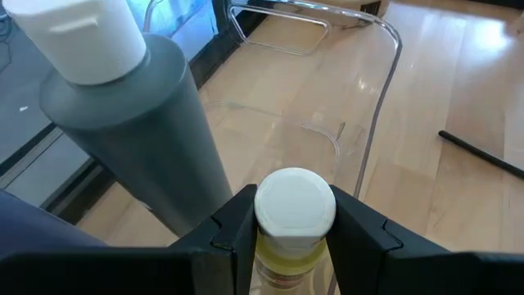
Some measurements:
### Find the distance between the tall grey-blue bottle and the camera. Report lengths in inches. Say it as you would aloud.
Three inches.

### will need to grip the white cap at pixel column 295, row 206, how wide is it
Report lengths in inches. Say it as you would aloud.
One inch.

